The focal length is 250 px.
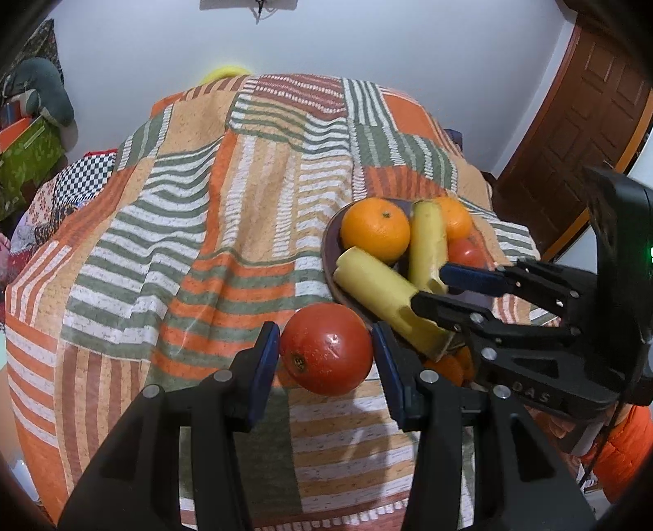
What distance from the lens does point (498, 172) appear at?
1.68 meters

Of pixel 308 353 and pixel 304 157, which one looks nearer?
pixel 308 353

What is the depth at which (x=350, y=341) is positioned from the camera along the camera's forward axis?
4.06 inches

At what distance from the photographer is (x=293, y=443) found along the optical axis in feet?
0.46

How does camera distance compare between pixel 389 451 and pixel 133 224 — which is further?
pixel 133 224

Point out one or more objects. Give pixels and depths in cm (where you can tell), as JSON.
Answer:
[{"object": "wooden door", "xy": [573, 163]}, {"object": "striped patchwork quilt", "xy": [228, 229], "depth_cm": 21.2}, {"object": "red tomato", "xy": [326, 349], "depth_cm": 9.9}, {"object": "dark plate", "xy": [329, 247], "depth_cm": 23.2}]

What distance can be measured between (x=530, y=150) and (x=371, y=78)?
4.568 feet

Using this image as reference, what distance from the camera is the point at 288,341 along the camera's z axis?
0.11 m

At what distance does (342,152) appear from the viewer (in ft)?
1.09

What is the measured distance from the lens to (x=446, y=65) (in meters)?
0.94

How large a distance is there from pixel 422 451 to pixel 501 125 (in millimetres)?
2136

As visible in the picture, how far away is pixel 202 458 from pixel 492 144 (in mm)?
2211

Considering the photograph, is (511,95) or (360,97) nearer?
(360,97)

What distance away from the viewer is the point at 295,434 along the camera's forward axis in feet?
0.47

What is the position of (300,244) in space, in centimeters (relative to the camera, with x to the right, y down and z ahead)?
(-2.4, -1.9, 23.1)

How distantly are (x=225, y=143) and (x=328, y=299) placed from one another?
22.7 cm

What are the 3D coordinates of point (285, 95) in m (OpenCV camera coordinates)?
(-0.071, -0.289, 0.357)

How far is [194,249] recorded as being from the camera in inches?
8.41
